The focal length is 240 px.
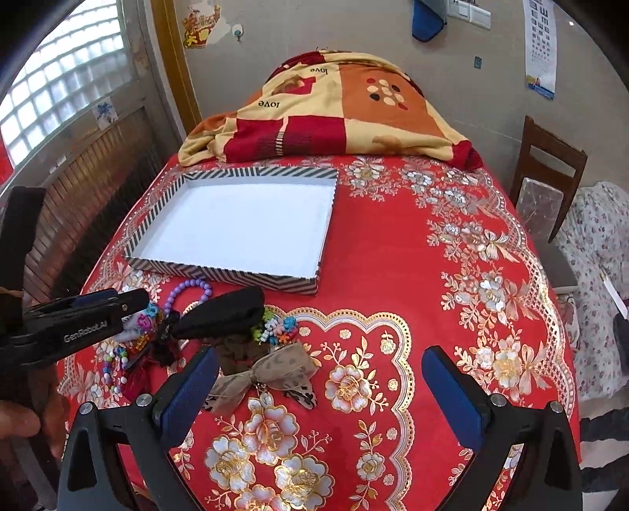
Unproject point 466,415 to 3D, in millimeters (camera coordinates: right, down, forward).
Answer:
(52, 48, 63)

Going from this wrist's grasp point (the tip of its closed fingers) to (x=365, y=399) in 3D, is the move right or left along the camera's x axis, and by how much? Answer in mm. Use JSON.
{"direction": "right", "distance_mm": 47}

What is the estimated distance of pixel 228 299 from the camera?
0.240 m

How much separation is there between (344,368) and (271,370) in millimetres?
74

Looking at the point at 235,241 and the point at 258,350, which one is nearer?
the point at 258,350

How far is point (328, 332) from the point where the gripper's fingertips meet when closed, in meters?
0.134

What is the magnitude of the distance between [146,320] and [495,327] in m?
0.440

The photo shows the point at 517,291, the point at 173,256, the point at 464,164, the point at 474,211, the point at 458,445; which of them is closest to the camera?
the point at 458,445

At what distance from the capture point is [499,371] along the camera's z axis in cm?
21.2

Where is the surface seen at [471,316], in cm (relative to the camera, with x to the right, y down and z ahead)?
(19.2, 4.7, 25.6)

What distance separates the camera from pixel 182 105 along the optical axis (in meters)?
0.613

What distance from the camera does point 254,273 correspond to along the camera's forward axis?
10.45 inches

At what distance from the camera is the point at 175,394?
0.070 metres

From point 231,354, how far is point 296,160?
41.0cm

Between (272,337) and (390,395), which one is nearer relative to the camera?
(390,395)

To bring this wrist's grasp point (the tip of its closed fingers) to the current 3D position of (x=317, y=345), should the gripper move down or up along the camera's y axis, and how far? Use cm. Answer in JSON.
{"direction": "down", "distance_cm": 3.5}

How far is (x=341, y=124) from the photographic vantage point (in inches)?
17.72

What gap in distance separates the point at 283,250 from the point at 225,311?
0.429 ft

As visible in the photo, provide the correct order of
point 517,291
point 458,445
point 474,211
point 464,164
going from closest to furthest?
point 458,445, point 517,291, point 474,211, point 464,164

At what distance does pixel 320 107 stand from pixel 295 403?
0.581 metres

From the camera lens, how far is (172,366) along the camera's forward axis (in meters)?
0.241

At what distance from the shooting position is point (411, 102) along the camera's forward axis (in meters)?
0.499

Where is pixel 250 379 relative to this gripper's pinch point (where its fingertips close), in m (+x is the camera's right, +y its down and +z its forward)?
(-0.064, 0.059, 0.082)

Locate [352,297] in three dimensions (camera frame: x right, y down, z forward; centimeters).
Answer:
(4.2, 2.2, 28.3)

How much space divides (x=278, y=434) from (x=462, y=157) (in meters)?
0.597

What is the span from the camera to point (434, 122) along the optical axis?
47.6cm

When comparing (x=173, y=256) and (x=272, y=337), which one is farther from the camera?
(x=173, y=256)
